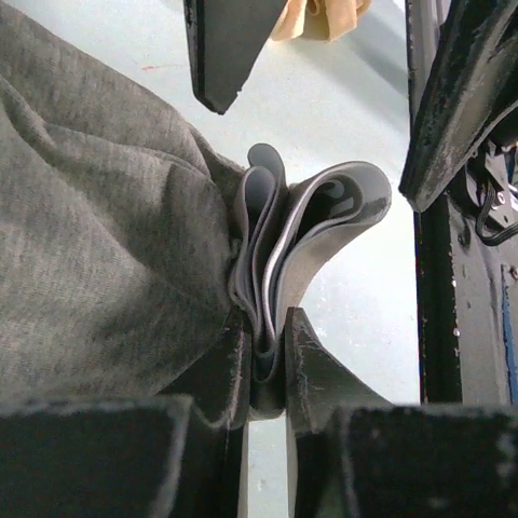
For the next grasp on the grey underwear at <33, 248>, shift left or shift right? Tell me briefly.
Left for the grey underwear at <33, 248>.

